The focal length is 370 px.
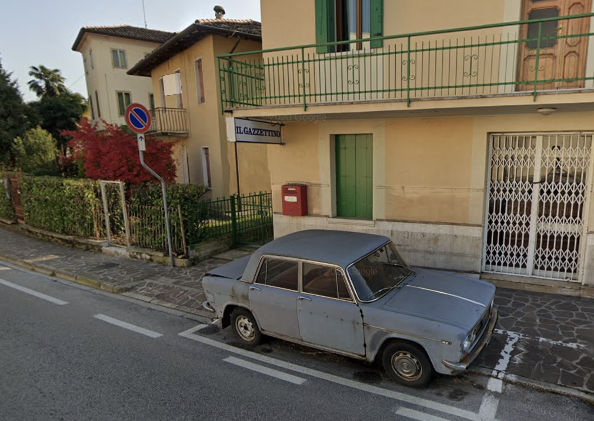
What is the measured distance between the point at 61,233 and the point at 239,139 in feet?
25.5

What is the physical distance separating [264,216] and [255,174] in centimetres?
573

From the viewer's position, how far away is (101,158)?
10.7 meters

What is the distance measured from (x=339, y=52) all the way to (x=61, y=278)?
7922mm

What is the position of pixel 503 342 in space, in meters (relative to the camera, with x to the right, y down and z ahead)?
(2.71, 1.73, 4.88)

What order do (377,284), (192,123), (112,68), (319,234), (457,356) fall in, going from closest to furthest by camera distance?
(457,356) → (377,284) → (319,234) → (192,123) → (112,68)

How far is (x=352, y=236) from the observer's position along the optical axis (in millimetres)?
5148

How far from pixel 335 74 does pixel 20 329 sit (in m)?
7.15

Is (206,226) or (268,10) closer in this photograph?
(268,10)

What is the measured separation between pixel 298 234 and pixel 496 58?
180 inches

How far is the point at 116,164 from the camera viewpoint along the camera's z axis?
10.3 m

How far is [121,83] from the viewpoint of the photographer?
85.5 feet

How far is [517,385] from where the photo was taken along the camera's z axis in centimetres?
405

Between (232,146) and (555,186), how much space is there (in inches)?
445

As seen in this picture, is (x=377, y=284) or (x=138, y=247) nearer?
(x=377, y=284)

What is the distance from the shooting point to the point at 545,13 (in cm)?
616

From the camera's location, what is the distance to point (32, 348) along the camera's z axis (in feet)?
17.1

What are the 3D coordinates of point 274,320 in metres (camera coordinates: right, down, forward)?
(-0.28, 1.39, 4.69)

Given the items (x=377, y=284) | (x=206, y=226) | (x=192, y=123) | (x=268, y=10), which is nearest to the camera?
(x=377, y=284)

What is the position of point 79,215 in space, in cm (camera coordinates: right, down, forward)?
(-631, 15, 1080)

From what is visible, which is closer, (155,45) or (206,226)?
(206,226)

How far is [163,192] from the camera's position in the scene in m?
8.38

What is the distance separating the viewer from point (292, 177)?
848cm
